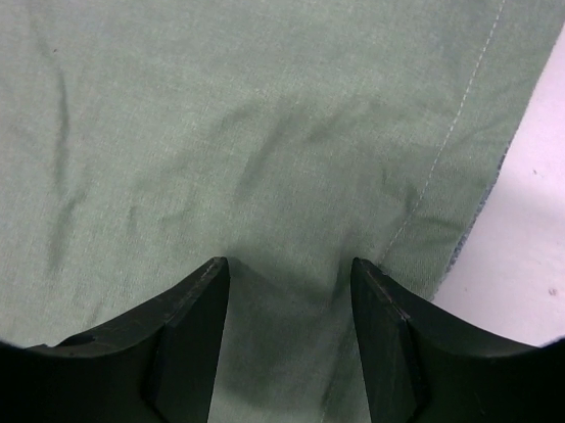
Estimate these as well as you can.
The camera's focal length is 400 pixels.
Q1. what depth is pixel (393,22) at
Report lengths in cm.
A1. 14.1 cm

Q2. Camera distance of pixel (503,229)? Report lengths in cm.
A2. 14.6 cm

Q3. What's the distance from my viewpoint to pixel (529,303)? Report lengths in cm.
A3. 14.6 cm

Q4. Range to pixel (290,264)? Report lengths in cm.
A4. 14.6 cm

